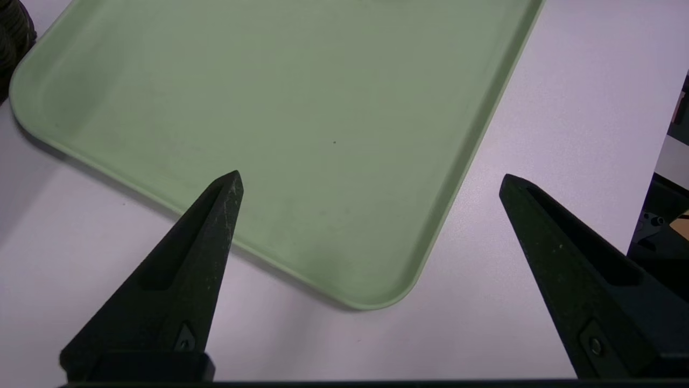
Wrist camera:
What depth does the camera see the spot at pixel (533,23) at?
263 millimetres.

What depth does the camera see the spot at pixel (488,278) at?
236 millimetres.

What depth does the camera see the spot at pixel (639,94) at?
279 millimetres.

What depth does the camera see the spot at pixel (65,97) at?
212 millimetres.

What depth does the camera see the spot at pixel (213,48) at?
231 millimetres.

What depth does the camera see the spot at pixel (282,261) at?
216 millimetres.

